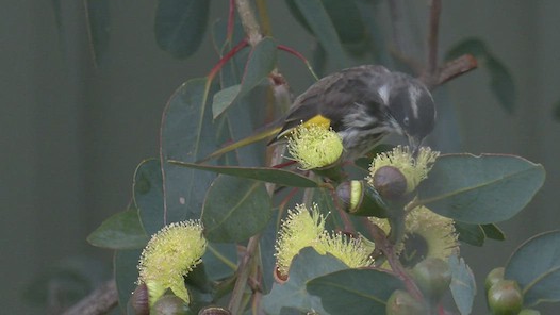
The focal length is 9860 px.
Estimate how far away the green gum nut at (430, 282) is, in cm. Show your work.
Edges: (417, 263), (440, 299)
Physical size: about 2.8 cm
Size in the image = sqrt((440 - 417)^2 + (299 - 263)^2) = 43 px
Distance = focal length * physical size / size in the image = 9860 * 2.8 / 43 = 642.0 cm
